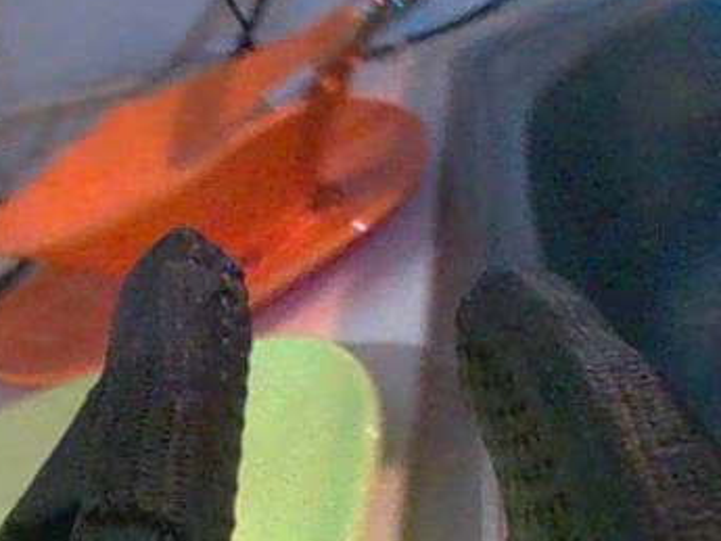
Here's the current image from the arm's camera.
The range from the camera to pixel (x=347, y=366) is 23 cm.
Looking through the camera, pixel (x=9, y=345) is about 36 cm away.
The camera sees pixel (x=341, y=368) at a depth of 23 cm.
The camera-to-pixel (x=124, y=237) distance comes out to 30 cm.
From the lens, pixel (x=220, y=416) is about 8 cm away.
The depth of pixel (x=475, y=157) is 35 cm.
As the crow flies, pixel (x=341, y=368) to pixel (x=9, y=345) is 19 cm.
